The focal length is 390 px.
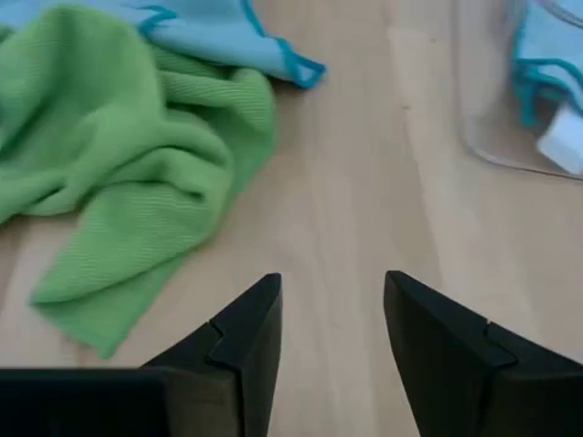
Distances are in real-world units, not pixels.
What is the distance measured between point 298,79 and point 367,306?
15.9cm

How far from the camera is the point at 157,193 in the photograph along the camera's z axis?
20.9 centimetres

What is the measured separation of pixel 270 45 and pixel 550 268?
0.221 m

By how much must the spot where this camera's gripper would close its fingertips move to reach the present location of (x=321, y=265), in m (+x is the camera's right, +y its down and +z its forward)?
(0.005, 0.007, 0.110)

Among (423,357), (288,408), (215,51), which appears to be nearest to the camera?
(423,357)

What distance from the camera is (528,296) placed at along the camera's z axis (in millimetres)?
215

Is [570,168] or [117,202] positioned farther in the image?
[570,168]

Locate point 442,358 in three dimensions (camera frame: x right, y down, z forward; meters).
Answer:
(0.028, 0.026, 0.072)

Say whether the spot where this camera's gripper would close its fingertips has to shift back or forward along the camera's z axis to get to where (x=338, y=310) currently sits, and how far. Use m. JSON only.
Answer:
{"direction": "forward", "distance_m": 0.098}

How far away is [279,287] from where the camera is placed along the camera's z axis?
0.099m

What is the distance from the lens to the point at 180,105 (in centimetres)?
24.8

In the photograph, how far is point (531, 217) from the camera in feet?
0.790

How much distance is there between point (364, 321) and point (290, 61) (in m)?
0.172

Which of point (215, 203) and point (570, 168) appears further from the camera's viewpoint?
point (570, 168)

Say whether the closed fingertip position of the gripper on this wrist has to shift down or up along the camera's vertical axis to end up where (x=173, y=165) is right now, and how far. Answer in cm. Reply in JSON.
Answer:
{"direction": "up", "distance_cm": 4.7}

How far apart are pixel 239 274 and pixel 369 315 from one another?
7.2 centimetres

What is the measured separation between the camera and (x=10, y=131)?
0.221 meters

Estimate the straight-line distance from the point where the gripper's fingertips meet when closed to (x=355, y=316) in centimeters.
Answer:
10.4

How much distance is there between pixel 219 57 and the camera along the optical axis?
262 mm

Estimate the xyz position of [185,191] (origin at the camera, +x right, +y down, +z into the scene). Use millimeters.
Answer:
(-56, -14, 206)

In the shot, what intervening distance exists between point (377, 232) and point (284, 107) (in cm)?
11.2

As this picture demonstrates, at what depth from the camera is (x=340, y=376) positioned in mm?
190

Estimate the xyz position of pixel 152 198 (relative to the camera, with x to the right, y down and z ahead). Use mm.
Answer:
(-74, -11, 208)

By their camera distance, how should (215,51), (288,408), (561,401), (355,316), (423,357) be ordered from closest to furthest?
(561,401) < (423,357) < (288,408) < (355,316) < (215,51)

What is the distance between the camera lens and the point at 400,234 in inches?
9.06

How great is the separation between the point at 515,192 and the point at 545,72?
81mm

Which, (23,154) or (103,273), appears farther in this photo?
(23,154)
